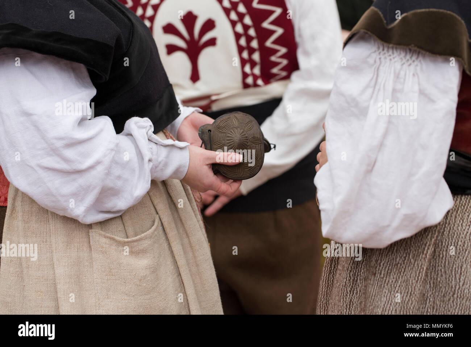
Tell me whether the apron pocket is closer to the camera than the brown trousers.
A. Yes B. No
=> A.
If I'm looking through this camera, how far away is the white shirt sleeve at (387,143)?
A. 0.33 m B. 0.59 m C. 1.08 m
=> C.
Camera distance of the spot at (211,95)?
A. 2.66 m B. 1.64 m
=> B.
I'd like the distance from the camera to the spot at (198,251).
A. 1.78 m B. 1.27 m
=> B.
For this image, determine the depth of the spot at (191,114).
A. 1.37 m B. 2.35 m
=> A.
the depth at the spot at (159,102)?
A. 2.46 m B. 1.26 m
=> B.
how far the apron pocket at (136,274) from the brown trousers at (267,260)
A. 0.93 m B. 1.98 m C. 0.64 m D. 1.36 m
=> C.
